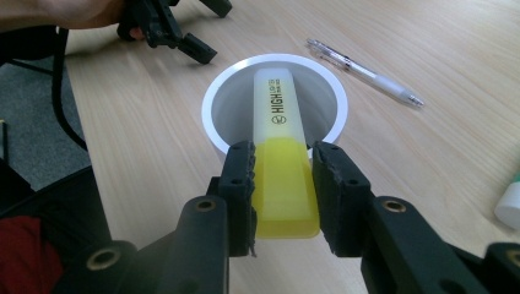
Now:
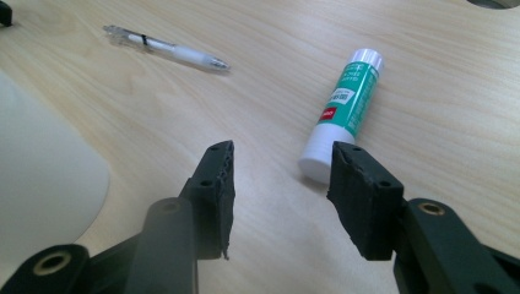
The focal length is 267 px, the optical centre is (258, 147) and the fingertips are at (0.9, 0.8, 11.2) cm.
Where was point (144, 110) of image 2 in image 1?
[347, 123]
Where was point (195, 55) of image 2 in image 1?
[395, 88]
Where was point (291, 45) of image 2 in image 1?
[479, 98]
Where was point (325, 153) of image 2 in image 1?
out of view
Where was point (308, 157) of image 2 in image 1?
[511, 206]
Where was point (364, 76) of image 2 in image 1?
out of view
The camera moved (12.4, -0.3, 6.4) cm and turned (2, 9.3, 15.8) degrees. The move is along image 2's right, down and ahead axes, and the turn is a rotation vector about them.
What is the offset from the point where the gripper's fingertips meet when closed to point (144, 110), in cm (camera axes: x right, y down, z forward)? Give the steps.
In image 1: (347, 123)
Lens distortion: small
Without the rotation = (347, 123) rotated by (-2, -9.3, -15.8) degrees = (293, 116)
Disparity in x = 293 - 144 = 149 px
Pixels from centre = 293 - 258 = 35 px
Depth = (focal length * move right - pixels from centre * move ahead) / disparity = (267 * 12.4 - 35 * 6.4) / 149 = (3310.8 - 224) / 149 = 3086.8 / 149 = 20.7 cm
Right of the camera = (x - centre x) * depth / focal length = (144 - 258) * 20.7 / 267 = -8.8 cm
Down from the camera = (y - centre y) * depth / focal length = (110 - 147) * 20.7 / 267 = -2.9 cm
Offset = (right, down, depth) - fingertips = (-8.8, -2.9, 20.7) - (0.9, 0.8, 11.2) = (-9.7, -3.7, 9.5) cm
Is that point where the fingertips would close? no
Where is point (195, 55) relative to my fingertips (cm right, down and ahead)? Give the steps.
In image 1: (395, 88)
Lens distortion: small
Without the rotation = (395, 88) rotated by (-2, -9.3, -15.8) degrees = (326, 74)
Disparity in x = 326 - 195 = 131 px
Pixels from centre = 326 - 258 = 68 px
Depth = (focal length * move right - pixels from centre * move ahead) / disparity = (267 * 12.4 - 68 * 6.4) / 131 = (3310.8 - 435.2) / 131 = 2875.6 / 131 = 22.0 cm
Right of the camera = (x - centre x) * depth / focal length = (195 - 258) * 22.0 / 267 = -5.2 cm
Down from the camera = (y - centre y) * depth / focal length = (55 - 147) * 22.0 / 267 = -7.6 cm
Offset = (right, down, depth) - fingertips = (-5.2, -7.6, 22.0) - (0.9, 0.8, 11.2) = (-6.1, -8.4, 10.8) cm
Is that point where the fingertips would close? no
